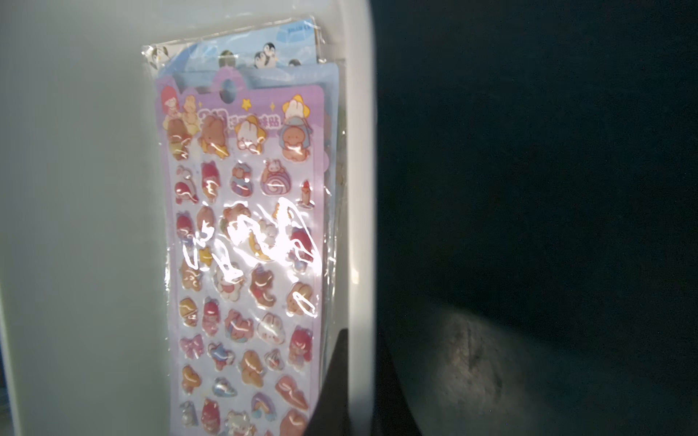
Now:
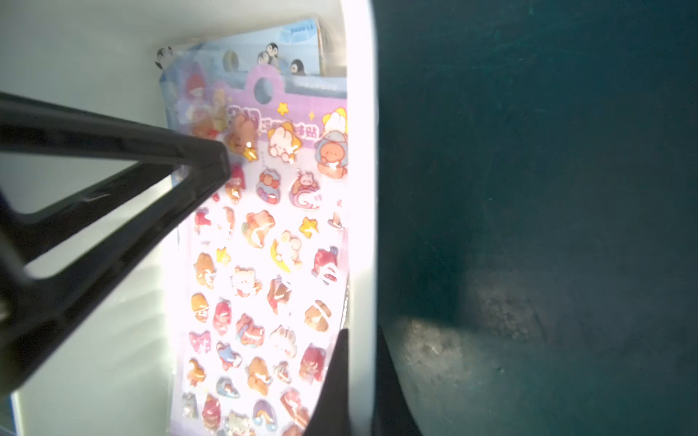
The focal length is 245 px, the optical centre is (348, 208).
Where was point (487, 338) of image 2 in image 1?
[588, 354]
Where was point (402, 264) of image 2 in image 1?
[505, 262]
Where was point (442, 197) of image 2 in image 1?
[561, 208]
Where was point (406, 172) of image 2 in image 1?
[527, 178]
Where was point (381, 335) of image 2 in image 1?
on the gripper
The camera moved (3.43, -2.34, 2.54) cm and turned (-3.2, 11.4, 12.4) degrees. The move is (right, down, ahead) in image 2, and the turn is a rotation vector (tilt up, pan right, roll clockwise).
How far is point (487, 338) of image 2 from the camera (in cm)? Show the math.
In image 1: (588, 354)
Lens distortion: small, but non-square pixels can throw off triangulation
Estimated depth ≈ 11.9 cm
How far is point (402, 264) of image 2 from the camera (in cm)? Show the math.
In image 1: (505, 262)
Lens distortion: small
With the camera's turn undone = (505, 262) rotated by (3.2, -11.4, -12.4) degrees = (448, 217)
Shift in y = 217 − 264 = -47 px
Pixels from centre = 217 − 208 = 9 px
Depth = (focal length × move down − pixels from centre × move ahead) / shift = (245 × (-2.34) − 9 × 2.54) / (-47) = (-573.3 − 22.86) / (-47) = -596.16 / (-47) = 12.7 cm
